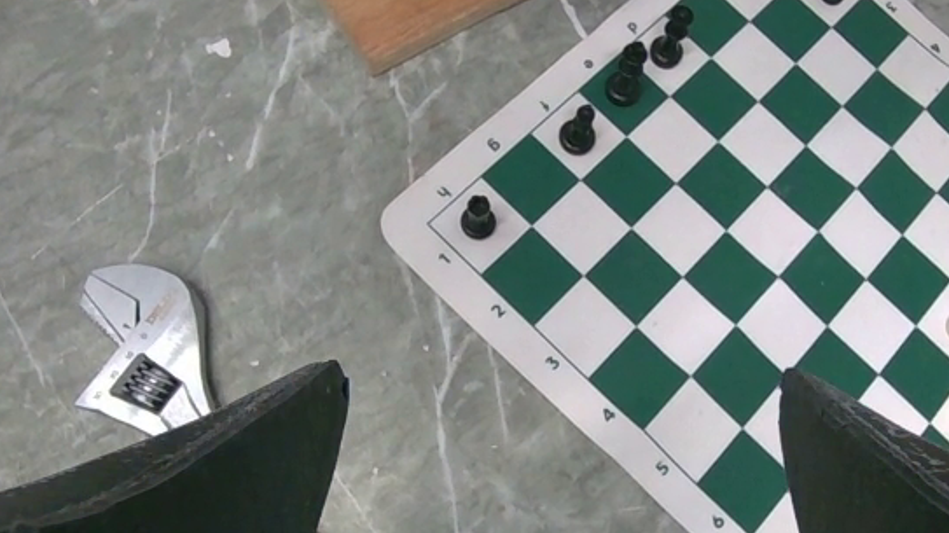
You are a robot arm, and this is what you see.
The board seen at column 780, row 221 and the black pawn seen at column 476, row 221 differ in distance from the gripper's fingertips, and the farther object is the board.
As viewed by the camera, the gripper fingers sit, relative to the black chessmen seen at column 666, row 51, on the left.
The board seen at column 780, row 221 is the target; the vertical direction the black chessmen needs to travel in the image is down.
